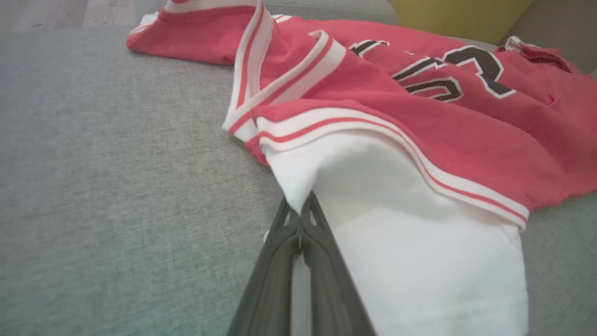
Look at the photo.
So how far away from us is pixel column 103, row 203 in this picture in millimeters? A rough figure will do. Answer: 93 millimetres
From the camera's point of view, is pixel column 449, row 107 more than 70 millimetres away? (Y/N) Answer: Y
farther from camera: pixel column 262, row 46 than pixel column 181, row 289? (Y/N) Answer: Y
Distance of pixel column 139, row 272 from the lens in millimeters? A rough figure will do. Answer: 82 millimetres
Which of the two, pixel column 121, row 38 or pixel column 64, row 260, is further from the camera? Answer: Pixel column 121, row 38
Tell me how far it is between pixel column 139, row 272 and pixel column 121, row 38. [millimeters] A rough figure will do. Answer: 191 millimetres
